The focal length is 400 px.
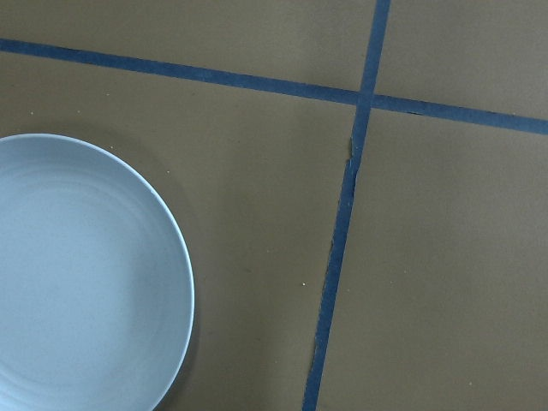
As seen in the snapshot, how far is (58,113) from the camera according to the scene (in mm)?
303

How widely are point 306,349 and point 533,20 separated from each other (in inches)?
11.20

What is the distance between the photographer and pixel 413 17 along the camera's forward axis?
11.13 inches

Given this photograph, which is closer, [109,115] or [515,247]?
[515,247]

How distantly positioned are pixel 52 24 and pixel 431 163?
30.3 centimetres

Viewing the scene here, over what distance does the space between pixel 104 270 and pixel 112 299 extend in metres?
0.02

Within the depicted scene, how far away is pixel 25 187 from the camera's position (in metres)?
0.29

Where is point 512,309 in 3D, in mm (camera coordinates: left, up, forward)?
(-168, -74, 279)

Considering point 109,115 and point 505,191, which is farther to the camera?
point 109,115

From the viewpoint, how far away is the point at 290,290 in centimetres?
29.0

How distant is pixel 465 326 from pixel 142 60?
1.004ft

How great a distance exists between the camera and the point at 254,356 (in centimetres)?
29.3

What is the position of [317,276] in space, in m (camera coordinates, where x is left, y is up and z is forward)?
(-0.031, -0.053, 0.289)

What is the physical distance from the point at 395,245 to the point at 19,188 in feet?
0.92

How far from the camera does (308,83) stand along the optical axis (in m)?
0.29

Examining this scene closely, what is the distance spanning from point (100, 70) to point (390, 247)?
0.25 metres

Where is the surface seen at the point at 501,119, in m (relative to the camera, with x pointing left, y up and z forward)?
(-0.159, 0.060, 0.279)

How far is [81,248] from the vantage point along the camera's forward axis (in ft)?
0.97

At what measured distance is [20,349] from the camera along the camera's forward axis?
0.987 ft

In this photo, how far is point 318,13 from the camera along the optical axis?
28.8cm
